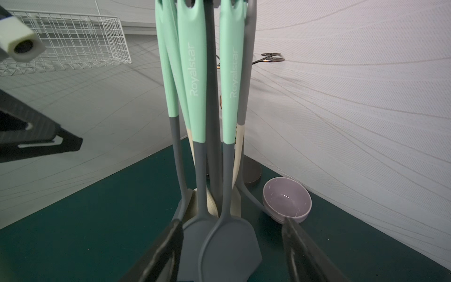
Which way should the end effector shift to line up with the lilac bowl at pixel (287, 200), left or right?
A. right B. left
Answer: A
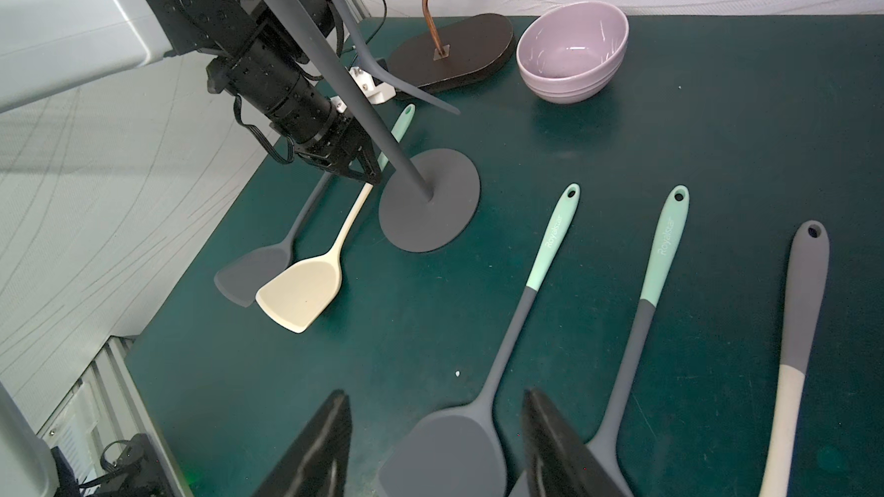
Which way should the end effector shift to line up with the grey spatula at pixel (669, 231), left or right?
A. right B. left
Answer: A
